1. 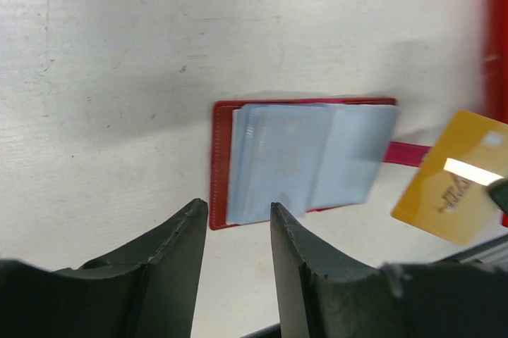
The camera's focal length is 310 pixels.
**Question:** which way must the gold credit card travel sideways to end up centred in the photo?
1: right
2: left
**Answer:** 2

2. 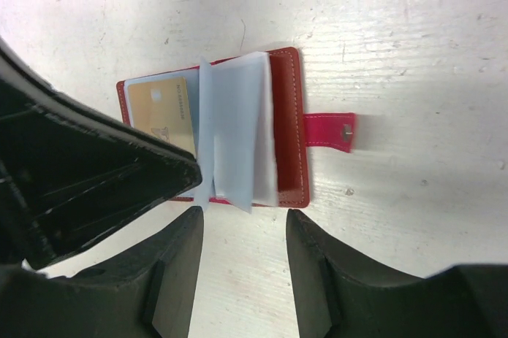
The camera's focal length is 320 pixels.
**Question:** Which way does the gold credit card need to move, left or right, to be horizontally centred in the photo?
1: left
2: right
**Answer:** 2

